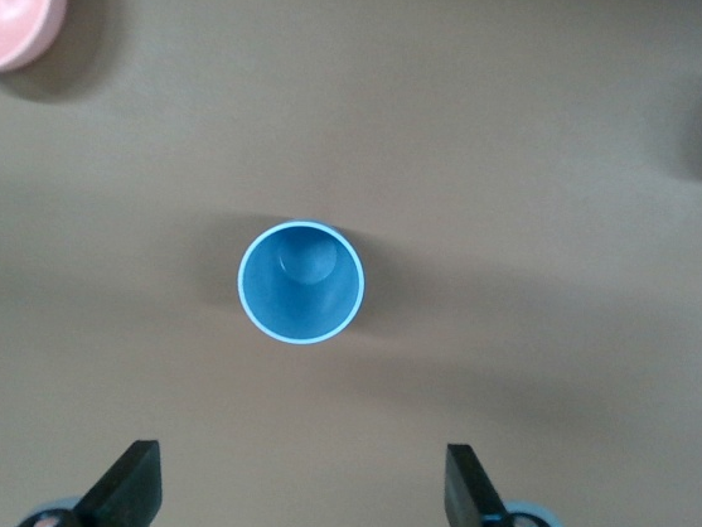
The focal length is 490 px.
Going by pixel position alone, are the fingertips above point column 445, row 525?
Yes.

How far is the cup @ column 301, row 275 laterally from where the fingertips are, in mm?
In the left-right direction, the cup @ column 301, row 275 is displaced from the claw by 19 mm to the left.

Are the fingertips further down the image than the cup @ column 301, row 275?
Yes.

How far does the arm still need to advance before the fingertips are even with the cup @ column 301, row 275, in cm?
Ignoring sideways offset, the cup @ column 301, row 275 is ahead of the fingertips along the gripper's pointing direction by 25.5 cm.

